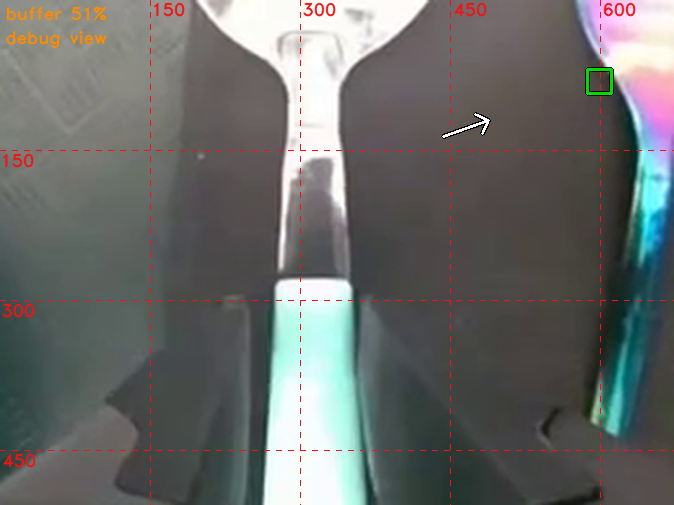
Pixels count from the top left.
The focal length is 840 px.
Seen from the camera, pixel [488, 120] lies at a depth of 10.6 cm.
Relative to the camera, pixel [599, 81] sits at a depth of 10.6 cm.
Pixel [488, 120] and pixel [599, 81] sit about 1.4 cm from each other.
